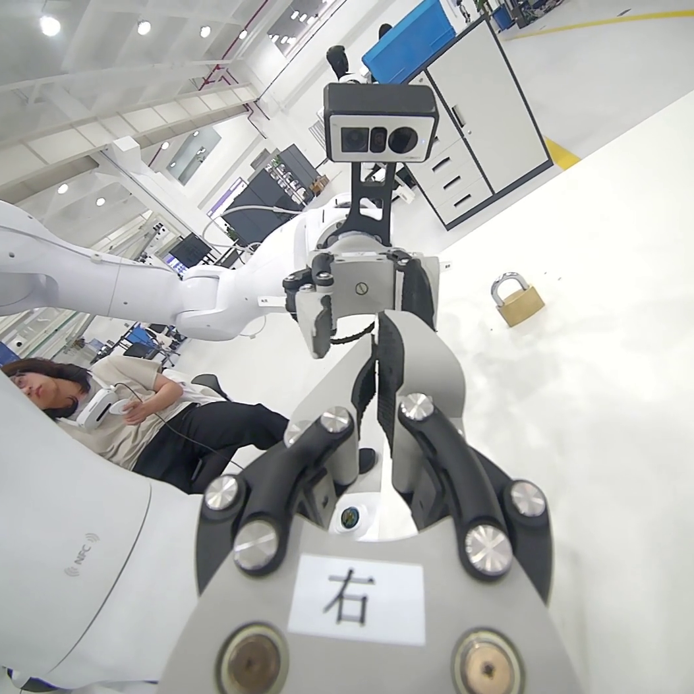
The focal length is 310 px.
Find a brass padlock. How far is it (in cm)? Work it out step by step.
Position in the image: (524, 300)
Endpoints: (498, 307), (530, 286)
Apparent span = √((530 − 498)² + (307 − 286)²) = 38 px
Physical span ≈ 4.0 cm
Distance from the camera = focal length × physical span / apparent span = 310 × 4.0 / 38 = 32.6 cm
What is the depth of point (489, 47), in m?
1.493
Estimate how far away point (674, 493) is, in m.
0.179
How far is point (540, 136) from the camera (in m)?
1.777
